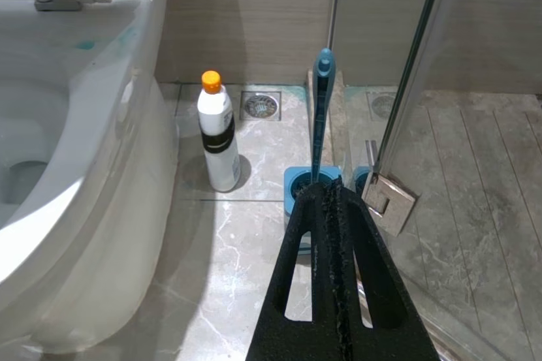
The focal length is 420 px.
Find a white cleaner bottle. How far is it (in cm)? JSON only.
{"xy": [216, 120], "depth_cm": 69.5}
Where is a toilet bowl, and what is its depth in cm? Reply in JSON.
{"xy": [21, 136], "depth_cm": 63.3}
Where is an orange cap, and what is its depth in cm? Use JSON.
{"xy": [213, 85], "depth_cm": 66.4}
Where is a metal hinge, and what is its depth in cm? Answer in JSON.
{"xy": [390, 203], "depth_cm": 51.2}
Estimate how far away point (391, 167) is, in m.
0.474
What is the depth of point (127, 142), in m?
0.491
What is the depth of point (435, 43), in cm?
34.6
